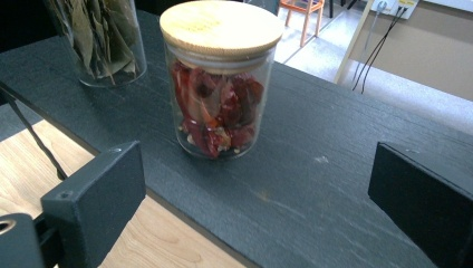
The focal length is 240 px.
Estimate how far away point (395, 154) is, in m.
0.08
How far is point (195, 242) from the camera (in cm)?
32.5
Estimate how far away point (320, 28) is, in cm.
243.8
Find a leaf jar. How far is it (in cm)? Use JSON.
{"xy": [103, 38], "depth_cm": 19.1}
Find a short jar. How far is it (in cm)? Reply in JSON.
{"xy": [220, 78], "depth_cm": 12.6}
